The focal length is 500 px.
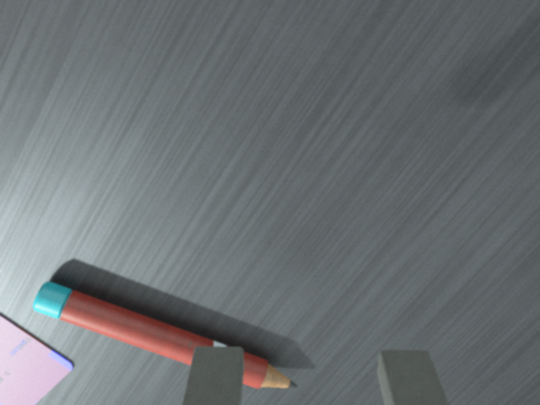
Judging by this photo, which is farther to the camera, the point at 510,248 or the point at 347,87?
the point at 510,248

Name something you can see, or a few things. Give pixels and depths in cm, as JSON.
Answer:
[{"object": "marker", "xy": [143, 332], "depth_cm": 18.8}]

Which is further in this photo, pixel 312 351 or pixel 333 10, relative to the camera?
pixel 312 351

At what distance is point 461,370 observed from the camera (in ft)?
0.69

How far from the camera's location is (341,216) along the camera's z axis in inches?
7.11

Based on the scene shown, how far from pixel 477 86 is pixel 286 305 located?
4.11 inches

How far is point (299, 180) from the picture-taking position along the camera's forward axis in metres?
0.17

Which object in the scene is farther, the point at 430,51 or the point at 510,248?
the point at 510,248

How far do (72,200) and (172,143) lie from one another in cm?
4.2

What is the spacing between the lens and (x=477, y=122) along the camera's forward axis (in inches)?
6.58

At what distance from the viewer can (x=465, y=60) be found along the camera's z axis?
0.521 feet

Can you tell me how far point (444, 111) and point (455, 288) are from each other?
2.75 inches

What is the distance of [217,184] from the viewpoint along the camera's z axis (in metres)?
0.17

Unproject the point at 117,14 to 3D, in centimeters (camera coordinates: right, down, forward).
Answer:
(-4.6, -5.7, 15.3)

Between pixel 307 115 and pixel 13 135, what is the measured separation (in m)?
0.10

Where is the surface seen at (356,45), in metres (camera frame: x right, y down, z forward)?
(0.027, -0.049, 0.157)

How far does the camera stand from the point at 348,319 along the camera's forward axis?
19.9cm

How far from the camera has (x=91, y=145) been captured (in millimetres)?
170
